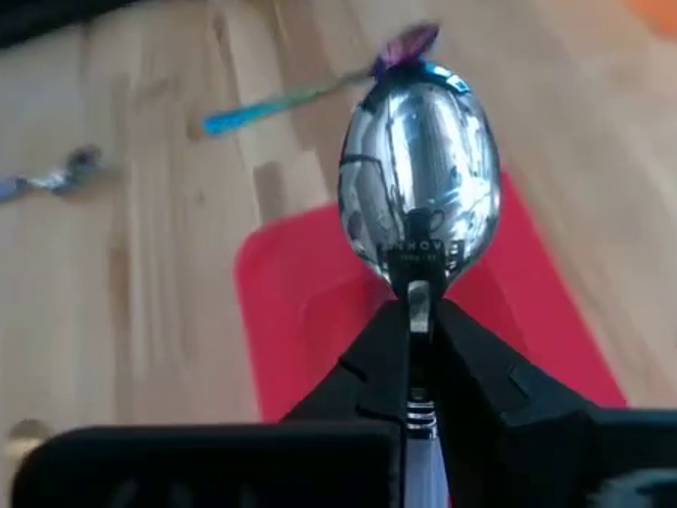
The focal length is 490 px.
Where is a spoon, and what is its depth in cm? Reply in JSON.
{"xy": [414, 41], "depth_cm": 32.7}
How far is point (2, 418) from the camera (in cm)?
27.1
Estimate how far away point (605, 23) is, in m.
0.326
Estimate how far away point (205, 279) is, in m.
0.289
